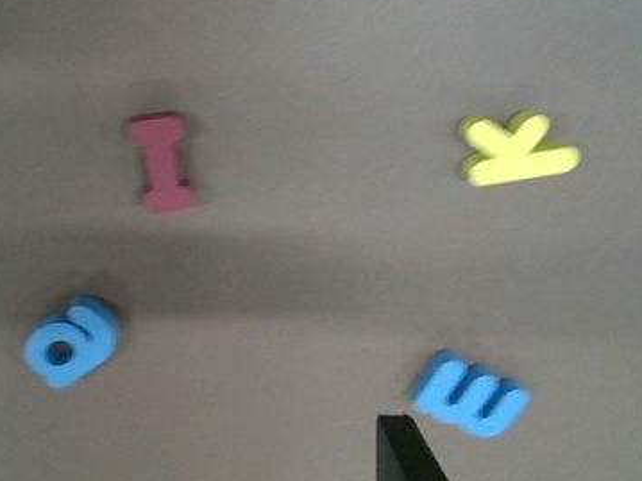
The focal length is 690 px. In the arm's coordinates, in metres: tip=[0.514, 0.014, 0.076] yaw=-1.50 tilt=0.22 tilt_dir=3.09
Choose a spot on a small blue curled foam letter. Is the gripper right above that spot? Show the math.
Small blue curled foam letter: pixel (68, 344)
Spot straight below the gripper: (193, 276)
Offset right in the picture ≈ -0.045 m
Offset up in the picture ≈ -0.026 m
Picture right, in the arm's axes = (cos(yaw), sin(yaw)) = (cos(-1.50), sin(-1.50)) = (0.071, -0.997)
Picture up, in the arm's axes = (-sin(yaw), cos(yaw)) = (0.997, 0.071)
Move = offset right × picture right + offset up × picture up = -0.045 × (0.071, -0.997) + (-0.026) × (0.997, 0.071) = (-0.029, 0.043) m
Goal = tip + move = (0.514, 0.014) + (-0.029, 0.043) = (0.485, 0.057) m
Length of the move = √((-0.029)² + 0.043²) = 0.052 m
Lined up (within 0.02 m)? 0.052 ≥ 0.02, so no
